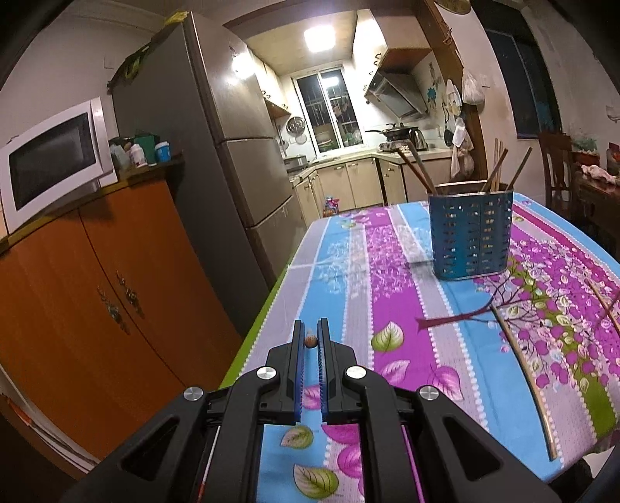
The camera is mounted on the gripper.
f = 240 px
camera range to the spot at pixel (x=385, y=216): 66.3cm
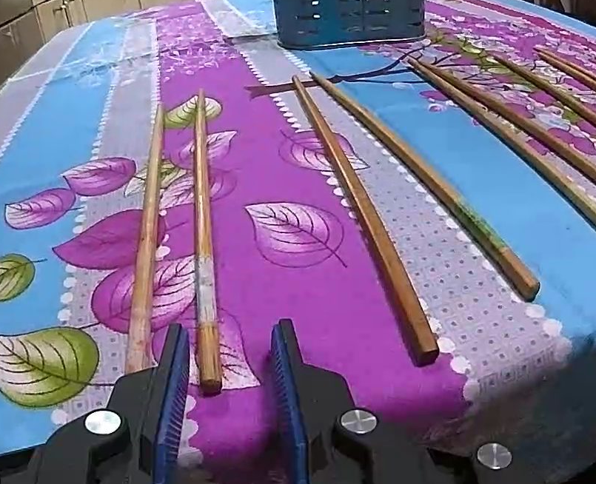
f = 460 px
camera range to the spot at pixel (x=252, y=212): 19.0cm
